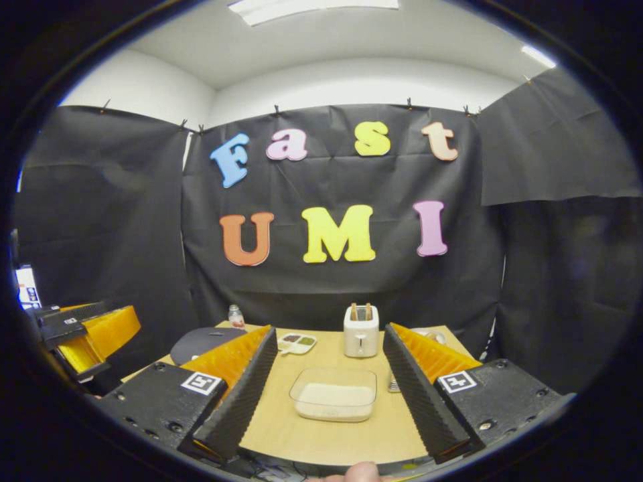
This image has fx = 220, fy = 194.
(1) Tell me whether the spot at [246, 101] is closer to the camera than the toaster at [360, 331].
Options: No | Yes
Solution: No
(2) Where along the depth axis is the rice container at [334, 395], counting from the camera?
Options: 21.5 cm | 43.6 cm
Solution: 43.6 cm
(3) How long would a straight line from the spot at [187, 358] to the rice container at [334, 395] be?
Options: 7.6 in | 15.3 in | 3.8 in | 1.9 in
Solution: 15.3 in
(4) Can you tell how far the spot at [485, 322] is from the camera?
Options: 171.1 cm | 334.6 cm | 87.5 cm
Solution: 87.5 cm
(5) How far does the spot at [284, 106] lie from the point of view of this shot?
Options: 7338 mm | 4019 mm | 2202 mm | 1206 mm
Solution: 1206 mm
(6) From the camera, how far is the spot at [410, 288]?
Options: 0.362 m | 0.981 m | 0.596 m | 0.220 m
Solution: 0.981 m
